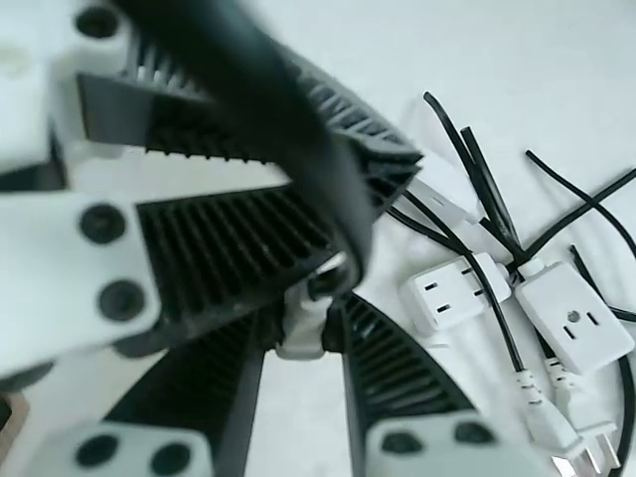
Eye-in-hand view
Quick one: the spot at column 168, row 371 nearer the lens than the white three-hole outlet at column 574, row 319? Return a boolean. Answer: True
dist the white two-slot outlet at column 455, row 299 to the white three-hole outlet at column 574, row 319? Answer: 5.6 cm
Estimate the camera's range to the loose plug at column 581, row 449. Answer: 21.0 cm
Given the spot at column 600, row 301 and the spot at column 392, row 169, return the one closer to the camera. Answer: The spot at column 392, row 169
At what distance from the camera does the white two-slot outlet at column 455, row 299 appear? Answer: 21.8 cm
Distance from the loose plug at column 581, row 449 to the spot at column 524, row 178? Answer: 15.3 cm
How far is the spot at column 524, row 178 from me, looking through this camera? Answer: 27.9 cm
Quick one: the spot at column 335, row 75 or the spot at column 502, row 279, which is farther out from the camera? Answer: The spot at column 335, row 75
